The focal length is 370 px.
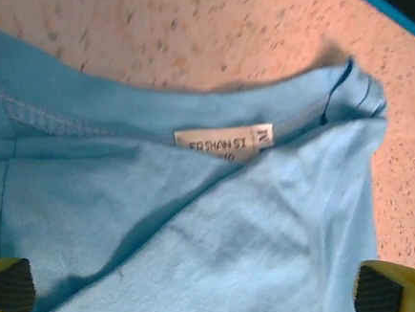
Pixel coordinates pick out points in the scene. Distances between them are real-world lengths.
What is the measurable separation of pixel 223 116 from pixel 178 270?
63 mm

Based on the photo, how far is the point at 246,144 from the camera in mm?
163

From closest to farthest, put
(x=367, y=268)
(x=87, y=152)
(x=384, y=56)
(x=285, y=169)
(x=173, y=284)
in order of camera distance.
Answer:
(x=367, y=268) < (x=87, y=152) < (x=173, y=284) < (x=285, y=169) < (x=384, y=56)

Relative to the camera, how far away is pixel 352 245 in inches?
8.46

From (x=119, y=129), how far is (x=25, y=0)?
4.8 cm

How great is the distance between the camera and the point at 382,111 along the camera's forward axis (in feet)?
0.730

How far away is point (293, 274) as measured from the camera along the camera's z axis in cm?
18.2

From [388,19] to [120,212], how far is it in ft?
0.746

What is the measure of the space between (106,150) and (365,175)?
16.1 cm

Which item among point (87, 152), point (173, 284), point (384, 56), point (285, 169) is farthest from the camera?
point (384, 56)

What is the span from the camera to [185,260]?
0.463 feet

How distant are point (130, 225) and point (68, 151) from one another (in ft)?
0.108

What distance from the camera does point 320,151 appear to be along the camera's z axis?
191mm

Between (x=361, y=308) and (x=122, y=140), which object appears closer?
(x=361, y=308)

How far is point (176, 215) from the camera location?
139 millimetres

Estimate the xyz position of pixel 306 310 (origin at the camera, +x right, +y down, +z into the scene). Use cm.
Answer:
(4.9, 7.6, 18.9)

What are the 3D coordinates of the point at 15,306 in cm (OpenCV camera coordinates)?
(-4.6, 3.6, 8.7)

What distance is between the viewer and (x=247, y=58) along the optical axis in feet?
0.540

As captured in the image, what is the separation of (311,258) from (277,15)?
0.397ft

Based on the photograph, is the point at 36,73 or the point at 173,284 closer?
the point at 36,73

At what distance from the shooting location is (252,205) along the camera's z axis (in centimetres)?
16.4

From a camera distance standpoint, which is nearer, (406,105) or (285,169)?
(285,169)

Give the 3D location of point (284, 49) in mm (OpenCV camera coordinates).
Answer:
(37, -52, 181)
